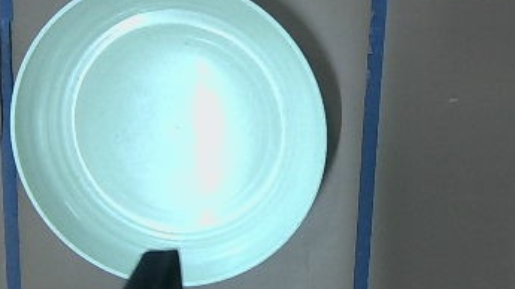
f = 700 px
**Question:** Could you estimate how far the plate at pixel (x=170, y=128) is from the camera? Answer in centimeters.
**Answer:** About 44.7 cm from the camera.

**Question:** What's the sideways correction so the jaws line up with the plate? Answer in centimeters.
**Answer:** My estimate is 12.6 cm to the left.

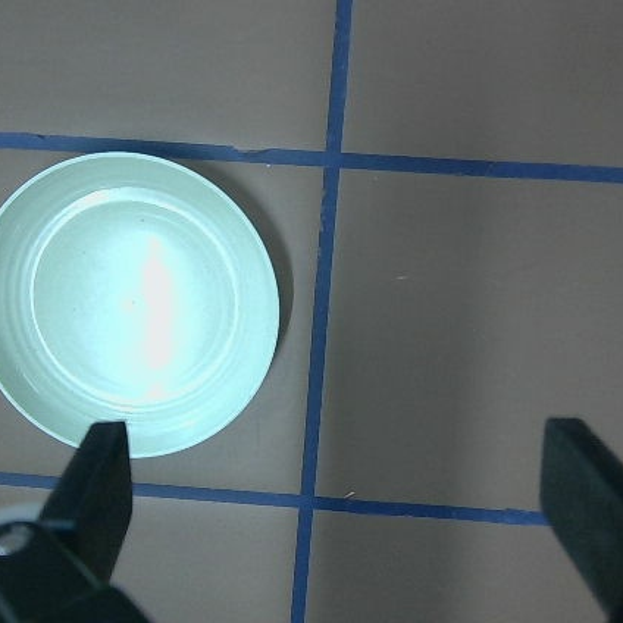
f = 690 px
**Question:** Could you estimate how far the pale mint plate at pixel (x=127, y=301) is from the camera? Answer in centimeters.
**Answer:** About 45.1 cm from the camera.

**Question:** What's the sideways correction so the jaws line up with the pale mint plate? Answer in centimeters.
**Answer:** My estimate is 12.2 cm to the left.

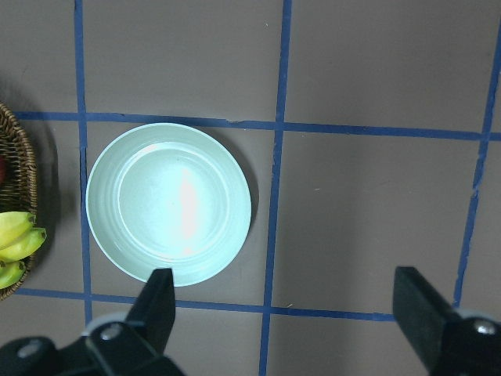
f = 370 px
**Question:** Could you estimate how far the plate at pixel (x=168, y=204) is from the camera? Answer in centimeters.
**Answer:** About 44.8 cm from the camera.

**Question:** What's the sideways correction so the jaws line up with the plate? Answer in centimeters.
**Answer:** My estimate is 12.6 cm to the left.

